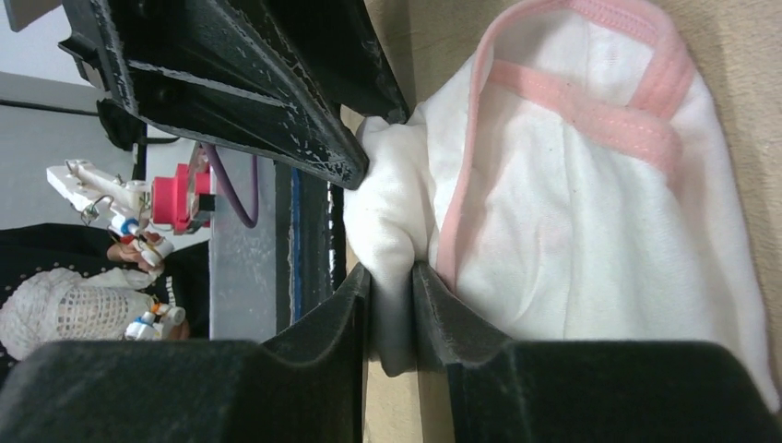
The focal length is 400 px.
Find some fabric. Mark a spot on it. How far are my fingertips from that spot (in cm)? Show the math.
Where the fingertips would meet: at (394, 269), depth ≈ 15.0 cm
Fabric: at (555, 189), depth ≈ 10.6 cm
Forward = object depth - fingertip depth = 10.6 - 15.0 = -4.4 cm
Right of the fingertips ≈ 4.3 cm
Down from the fingertips ≈ -2.5 cm
Total distance = sqrt(forward^2 + right^2 + down^2) = sqrt((-4.4)^2 + 4.3^2 + (-2.5)^2) = 6.6 cm
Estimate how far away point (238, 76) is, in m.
0.127
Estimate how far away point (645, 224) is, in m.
0.077
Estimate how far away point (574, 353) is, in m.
0.034
